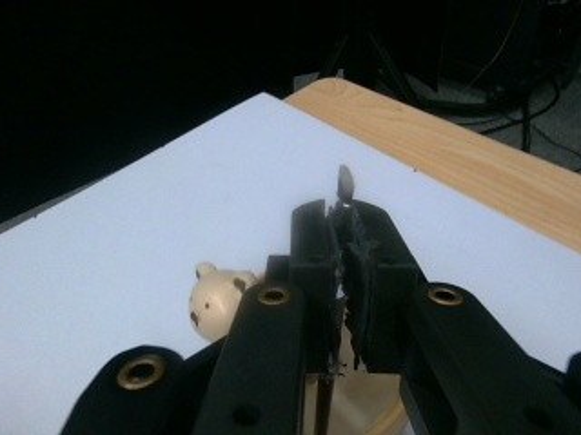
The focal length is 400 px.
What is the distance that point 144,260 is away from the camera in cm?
28.1

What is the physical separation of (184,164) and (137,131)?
0.822 metres

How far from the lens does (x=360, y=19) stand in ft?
3.989

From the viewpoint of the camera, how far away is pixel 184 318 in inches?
9.62

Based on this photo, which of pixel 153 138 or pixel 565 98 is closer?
pixel 153 138

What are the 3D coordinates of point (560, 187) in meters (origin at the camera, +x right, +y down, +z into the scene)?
(0.210, -0.023, 0.301)

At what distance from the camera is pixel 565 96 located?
4.500 ft

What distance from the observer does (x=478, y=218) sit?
0.874ft

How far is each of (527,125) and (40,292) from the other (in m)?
1.434

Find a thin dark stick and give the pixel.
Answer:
(345, 182)

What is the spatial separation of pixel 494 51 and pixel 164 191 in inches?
51.38

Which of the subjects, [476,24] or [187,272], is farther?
[476,24]

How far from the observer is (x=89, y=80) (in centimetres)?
94.8

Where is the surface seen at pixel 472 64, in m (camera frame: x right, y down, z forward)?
(0.627, -0.527, 1.339)

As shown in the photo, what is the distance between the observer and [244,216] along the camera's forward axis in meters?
0.299

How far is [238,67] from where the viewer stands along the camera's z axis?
114.9cm

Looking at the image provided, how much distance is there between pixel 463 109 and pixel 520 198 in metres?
1.199

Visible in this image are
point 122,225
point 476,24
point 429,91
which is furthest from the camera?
point 429,91
